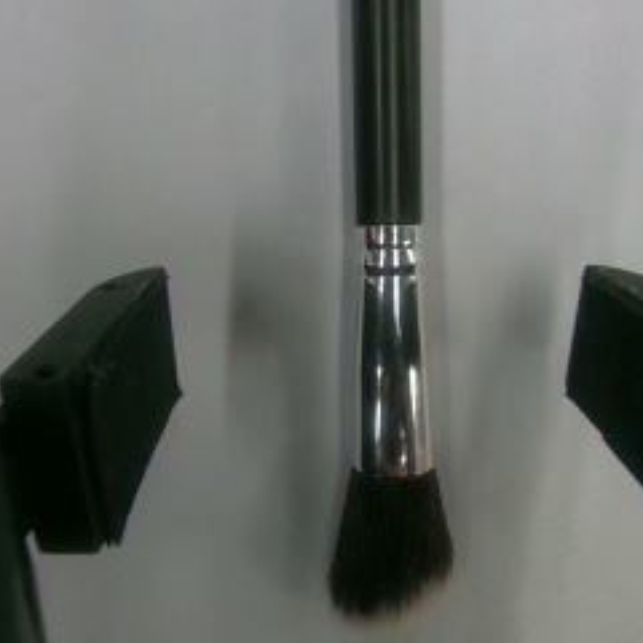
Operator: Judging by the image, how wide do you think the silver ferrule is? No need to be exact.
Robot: 1 cm
